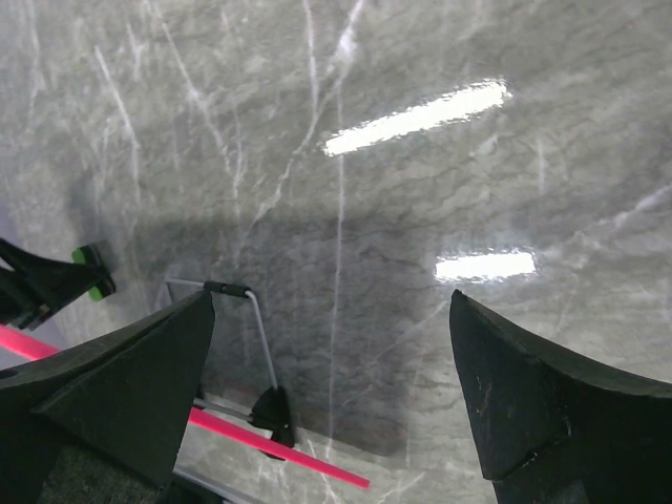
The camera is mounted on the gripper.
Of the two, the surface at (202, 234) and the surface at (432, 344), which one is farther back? the surface at (202, 234)
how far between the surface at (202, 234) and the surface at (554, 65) 31.6 cm
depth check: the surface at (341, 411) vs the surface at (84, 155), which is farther the surface at (84, 155)
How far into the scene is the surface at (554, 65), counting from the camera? 19.0 cm
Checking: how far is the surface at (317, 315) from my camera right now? 33.6 cm
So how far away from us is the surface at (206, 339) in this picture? 14.2 cm
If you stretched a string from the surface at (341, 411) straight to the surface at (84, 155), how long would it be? 40.7 cm
